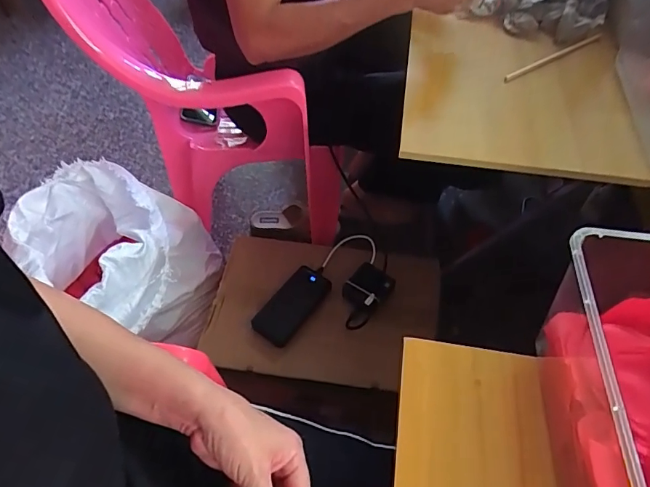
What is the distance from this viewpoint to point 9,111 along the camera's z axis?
4.849 feet

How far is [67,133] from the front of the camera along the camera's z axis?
141.1 cm

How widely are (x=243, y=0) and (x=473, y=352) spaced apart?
55.7cm

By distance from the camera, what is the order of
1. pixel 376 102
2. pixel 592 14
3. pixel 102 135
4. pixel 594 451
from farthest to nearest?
pixel 102 135
pixel 376 102
pixel 592 14
pixel 594 451

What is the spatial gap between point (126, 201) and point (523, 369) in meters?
0.70

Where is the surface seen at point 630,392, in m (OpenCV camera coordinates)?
(0.249, 0.121, 0.371)

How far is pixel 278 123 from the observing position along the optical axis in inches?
31.80

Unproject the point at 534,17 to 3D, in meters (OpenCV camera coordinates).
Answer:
(0.375, -0.405, 0.817)

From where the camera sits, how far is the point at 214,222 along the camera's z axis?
3.977 ft

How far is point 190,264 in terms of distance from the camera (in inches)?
35.24

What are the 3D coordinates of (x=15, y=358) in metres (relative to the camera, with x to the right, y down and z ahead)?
(-0.153, 0.057, 0.225)

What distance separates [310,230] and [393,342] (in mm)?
485

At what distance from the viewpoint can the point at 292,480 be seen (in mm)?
377

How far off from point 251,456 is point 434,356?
205mm

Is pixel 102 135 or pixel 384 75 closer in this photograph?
pixel 384 75

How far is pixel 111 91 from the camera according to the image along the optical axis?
149.7 cm

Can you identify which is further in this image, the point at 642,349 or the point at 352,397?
the point at 352,397

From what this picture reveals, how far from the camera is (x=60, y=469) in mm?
228

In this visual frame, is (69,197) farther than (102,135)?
No

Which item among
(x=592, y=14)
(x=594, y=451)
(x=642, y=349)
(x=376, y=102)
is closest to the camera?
(x=594, y=451)

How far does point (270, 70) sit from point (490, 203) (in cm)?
70.9

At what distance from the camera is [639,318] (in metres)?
0.43

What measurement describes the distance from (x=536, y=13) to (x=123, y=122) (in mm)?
1198
